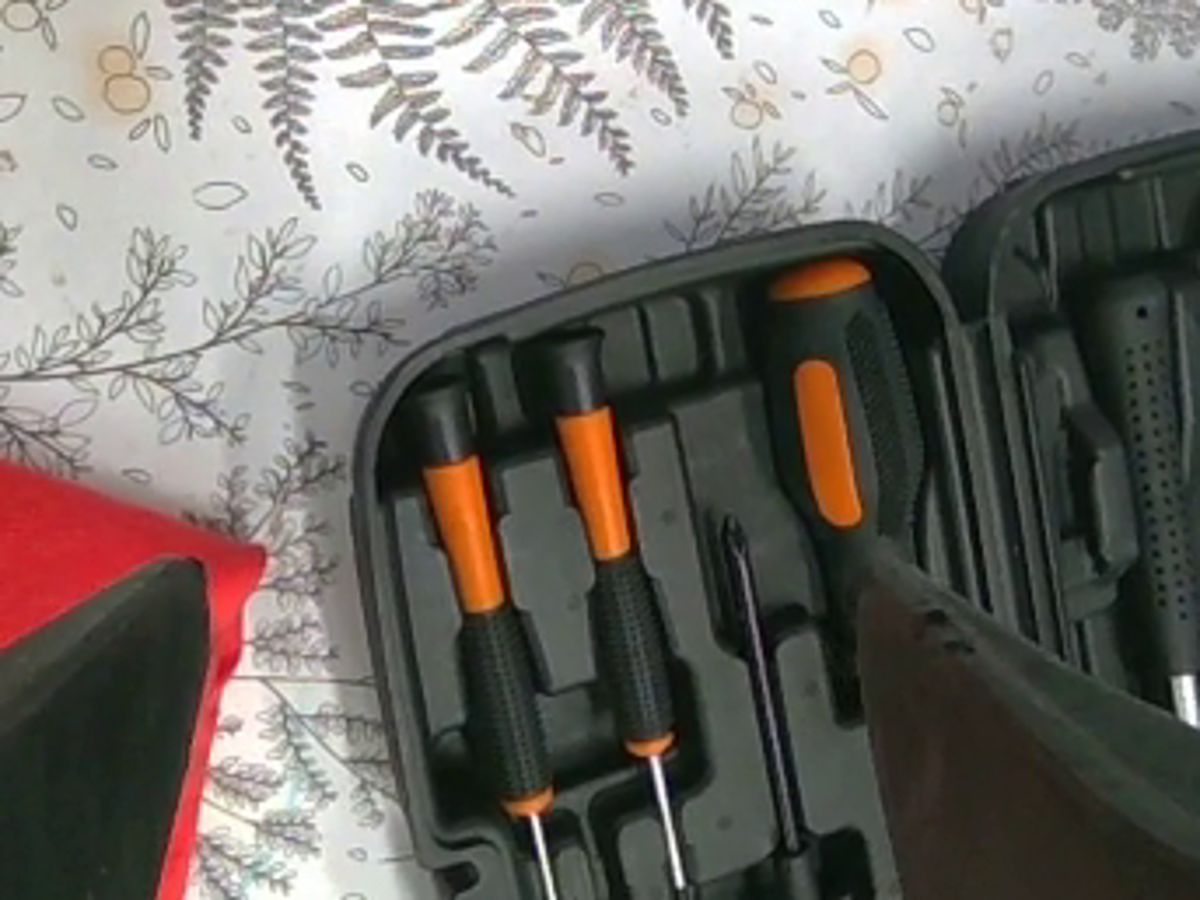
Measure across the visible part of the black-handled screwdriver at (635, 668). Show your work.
Physical span ~ 12.8 cm
Edges: (562, 338), (685, 892)
Span in pixels = sqrt((685 - 562)**2 + (892 - 338)**2) = 567 px
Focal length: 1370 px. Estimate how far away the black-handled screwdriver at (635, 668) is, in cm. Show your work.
Depth = focal length * physical span / span in pixels = 1370 * 12.8 / 567 = 30.9 cm
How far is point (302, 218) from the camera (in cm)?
28.6
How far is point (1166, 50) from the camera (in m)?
0.358
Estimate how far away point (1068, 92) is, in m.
0.349
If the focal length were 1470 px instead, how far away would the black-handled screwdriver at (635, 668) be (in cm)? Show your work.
Depth = focal length * physical span / span in pixels = 1470 * 12.8 / 567 = 33.2 cm
